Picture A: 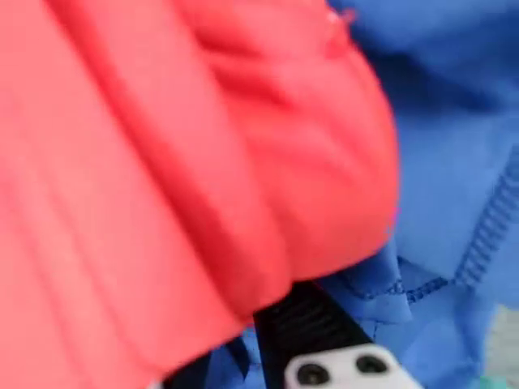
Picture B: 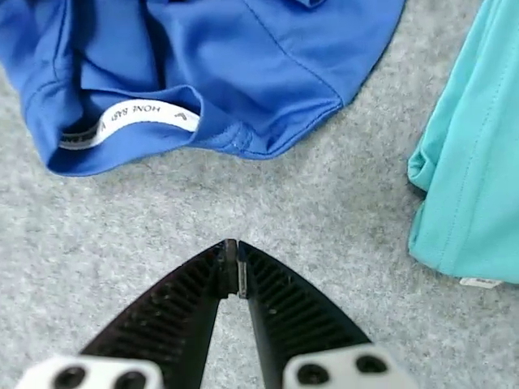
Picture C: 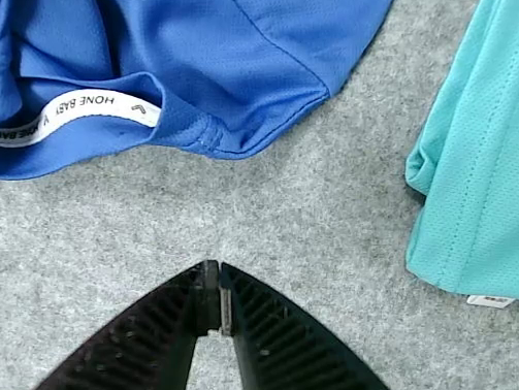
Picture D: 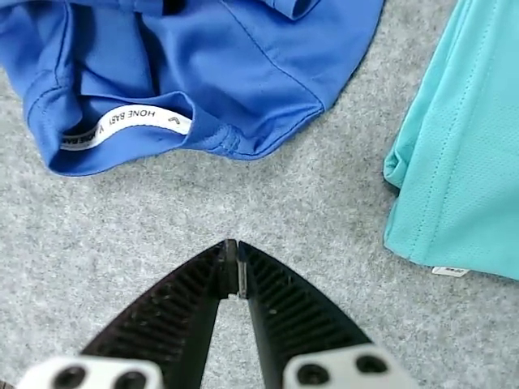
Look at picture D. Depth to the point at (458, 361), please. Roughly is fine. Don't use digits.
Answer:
Nineteen centimetres.
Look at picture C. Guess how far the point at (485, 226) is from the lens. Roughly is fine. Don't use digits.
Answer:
Sixteen centimetres.
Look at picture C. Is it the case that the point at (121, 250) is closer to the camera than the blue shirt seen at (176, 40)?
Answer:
No.
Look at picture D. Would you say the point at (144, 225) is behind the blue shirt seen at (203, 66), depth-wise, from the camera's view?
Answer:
Yes.
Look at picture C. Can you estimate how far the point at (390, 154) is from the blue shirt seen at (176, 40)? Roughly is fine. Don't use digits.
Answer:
Nine centimetres.
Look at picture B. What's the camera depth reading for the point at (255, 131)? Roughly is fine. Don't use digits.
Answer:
Fifteen centimetres.
